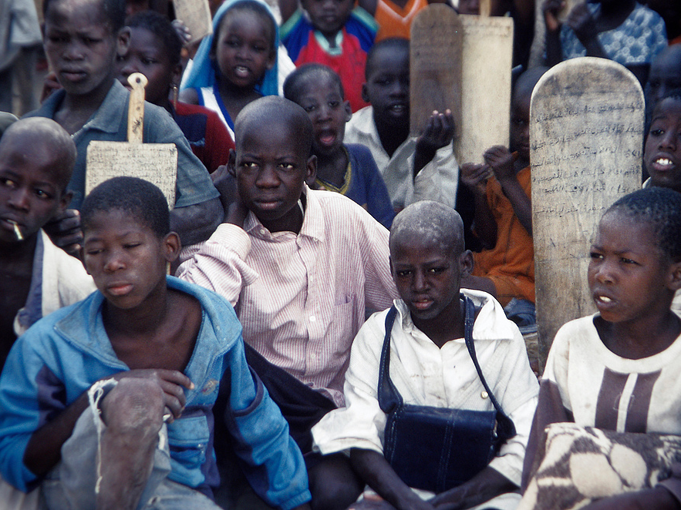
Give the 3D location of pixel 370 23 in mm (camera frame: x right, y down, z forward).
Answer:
(196, -1509, 5090)

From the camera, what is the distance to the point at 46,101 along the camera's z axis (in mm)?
3173

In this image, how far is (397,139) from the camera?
4.37 metres

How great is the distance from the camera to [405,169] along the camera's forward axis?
13.6 ft

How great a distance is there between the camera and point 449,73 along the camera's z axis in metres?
4.04

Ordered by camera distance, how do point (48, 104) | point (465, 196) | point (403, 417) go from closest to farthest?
point (403, 417)
point (48, 104)
point (465, 196)

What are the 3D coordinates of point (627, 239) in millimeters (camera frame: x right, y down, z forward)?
(827, -43, 2256)

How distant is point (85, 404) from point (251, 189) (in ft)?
3.38

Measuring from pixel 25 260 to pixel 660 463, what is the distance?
1.97 m

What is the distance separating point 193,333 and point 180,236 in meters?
0.68

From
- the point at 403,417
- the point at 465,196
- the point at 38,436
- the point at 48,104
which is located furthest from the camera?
the point at 465,196

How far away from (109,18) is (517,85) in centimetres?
209

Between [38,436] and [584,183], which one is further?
[584,183]

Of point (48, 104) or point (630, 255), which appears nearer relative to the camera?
point (630, 255)

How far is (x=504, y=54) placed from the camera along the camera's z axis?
4.07 metres

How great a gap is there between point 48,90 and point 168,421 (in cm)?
240

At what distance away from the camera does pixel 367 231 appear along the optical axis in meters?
3.05

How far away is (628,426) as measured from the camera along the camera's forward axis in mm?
2209

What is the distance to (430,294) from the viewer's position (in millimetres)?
2577

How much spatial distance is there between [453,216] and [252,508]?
1.22m

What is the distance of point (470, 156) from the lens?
4.02 meters

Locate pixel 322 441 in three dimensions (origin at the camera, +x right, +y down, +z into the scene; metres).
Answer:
(-0.06, 0.62, 2.60)

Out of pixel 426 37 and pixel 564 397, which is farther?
pixel 426 37
